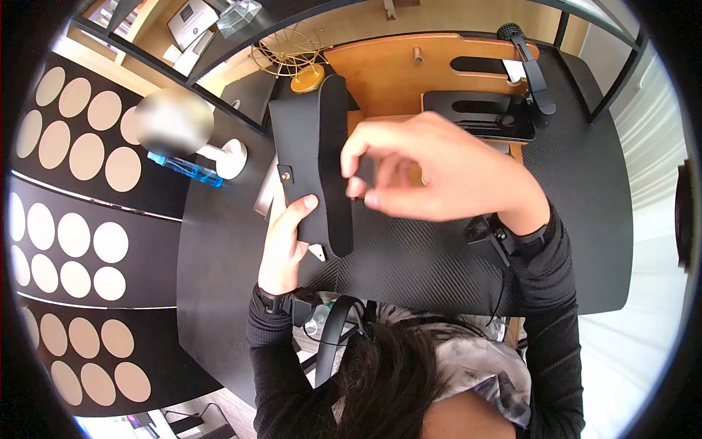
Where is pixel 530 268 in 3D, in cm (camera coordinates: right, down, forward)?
(14.9, 4.4, 14.2)

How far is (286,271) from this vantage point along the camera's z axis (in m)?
0.263

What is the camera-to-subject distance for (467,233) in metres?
0.187

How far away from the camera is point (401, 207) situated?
13.9 cm

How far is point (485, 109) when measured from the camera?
0.982ft

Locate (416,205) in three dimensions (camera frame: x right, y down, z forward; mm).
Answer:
(38, -7, 133)

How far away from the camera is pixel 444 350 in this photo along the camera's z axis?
0.647 feet

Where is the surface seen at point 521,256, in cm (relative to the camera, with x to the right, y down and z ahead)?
(15.2, 3.6, 15.9)

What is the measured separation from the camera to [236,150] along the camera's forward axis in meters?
0.477

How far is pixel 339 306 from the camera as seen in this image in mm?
509

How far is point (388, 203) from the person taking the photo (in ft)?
0.468

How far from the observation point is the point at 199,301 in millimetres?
484
